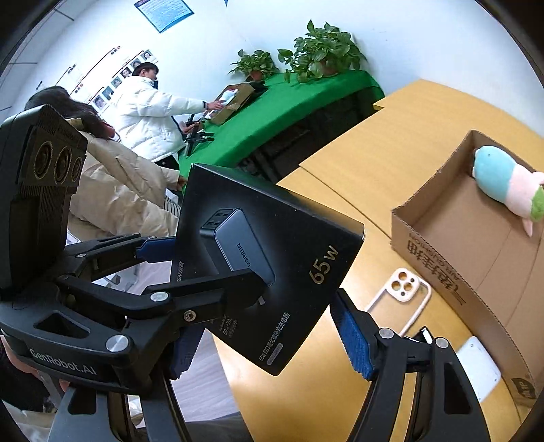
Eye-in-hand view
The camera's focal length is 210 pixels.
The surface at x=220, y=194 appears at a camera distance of 106 mm.
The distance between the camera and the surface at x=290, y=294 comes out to 100 mm.
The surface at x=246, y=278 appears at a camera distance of 94 mm.
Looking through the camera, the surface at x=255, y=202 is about 100 mm away.
